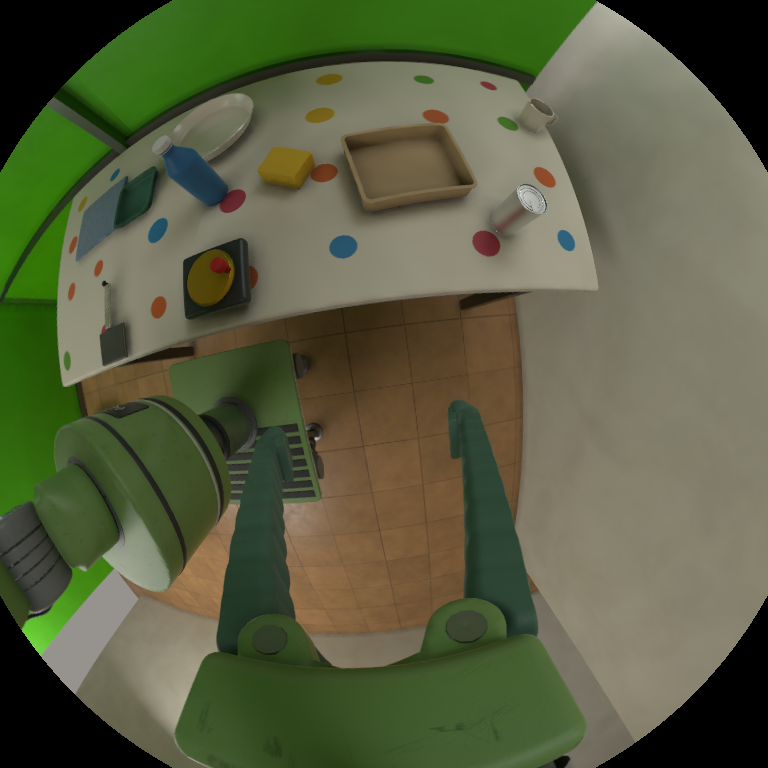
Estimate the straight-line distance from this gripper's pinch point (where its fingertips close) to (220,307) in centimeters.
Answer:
38.0

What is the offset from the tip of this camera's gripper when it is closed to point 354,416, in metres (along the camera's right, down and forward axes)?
(-0.139, 0.122, 1.127)

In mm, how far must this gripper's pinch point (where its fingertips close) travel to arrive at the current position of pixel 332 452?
1225

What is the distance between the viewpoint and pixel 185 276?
38.2 centimetres

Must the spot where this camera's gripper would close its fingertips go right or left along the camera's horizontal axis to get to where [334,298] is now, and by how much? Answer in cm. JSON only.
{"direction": "left", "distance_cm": 7.5}

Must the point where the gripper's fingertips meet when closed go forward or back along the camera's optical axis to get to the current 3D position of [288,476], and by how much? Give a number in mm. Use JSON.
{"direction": "back", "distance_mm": 41}

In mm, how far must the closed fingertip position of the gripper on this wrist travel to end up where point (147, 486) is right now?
341

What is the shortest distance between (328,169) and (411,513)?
5.412ft

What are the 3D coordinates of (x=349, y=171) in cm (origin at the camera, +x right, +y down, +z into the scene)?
(-7.0, -43.1, 41.1)

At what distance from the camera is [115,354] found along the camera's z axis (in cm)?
41.4

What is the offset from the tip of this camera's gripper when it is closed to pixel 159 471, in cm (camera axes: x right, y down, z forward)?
(-33.1, 8.9, 5.8)

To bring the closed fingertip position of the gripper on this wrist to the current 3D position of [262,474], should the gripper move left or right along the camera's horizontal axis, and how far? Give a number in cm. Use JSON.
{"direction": "left", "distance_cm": 5.8}

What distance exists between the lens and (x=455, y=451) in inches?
7.58

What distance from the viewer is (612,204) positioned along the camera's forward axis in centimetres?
48.5

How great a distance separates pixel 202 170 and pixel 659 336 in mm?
1189

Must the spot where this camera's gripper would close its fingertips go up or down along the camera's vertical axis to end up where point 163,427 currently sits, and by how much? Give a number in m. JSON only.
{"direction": "down", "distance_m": 0.031}

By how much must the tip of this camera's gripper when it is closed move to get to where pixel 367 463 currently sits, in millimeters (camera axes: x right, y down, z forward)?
(-76, 390, 1173)

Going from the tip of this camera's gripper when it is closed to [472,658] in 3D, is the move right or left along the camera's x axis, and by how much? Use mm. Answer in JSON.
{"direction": "right", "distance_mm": 29}

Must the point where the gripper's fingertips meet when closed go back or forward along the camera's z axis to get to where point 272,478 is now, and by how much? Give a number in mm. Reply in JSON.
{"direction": "back", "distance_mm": 91}

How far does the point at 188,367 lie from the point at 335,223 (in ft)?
2.408
